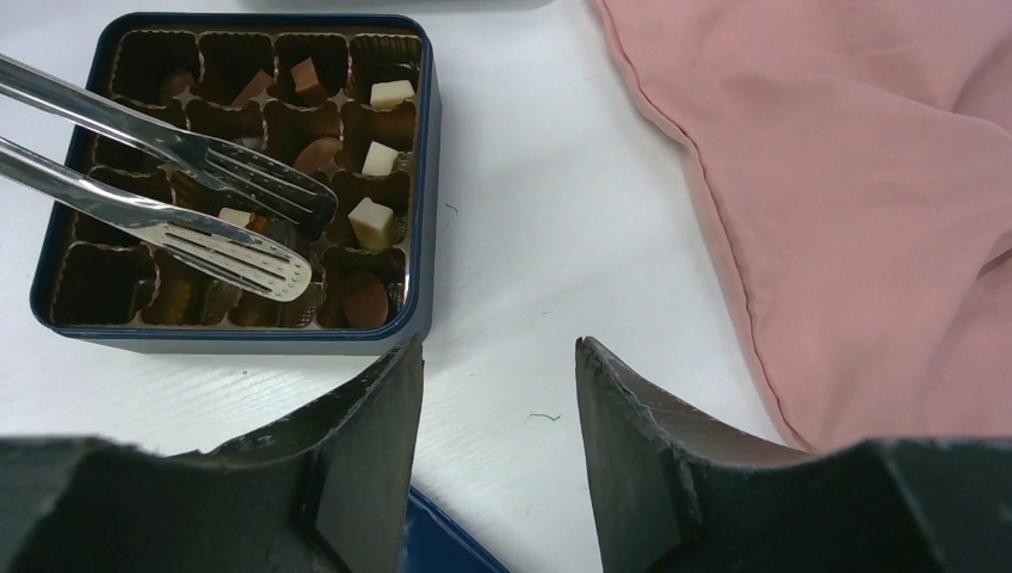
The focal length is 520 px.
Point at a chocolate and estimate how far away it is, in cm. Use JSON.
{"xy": [363, 301], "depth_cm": 27.6}
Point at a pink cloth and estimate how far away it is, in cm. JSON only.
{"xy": [831, 100], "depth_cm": 30.0}
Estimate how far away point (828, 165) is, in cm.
30.1
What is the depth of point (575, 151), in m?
0.331
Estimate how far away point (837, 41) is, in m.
0.314
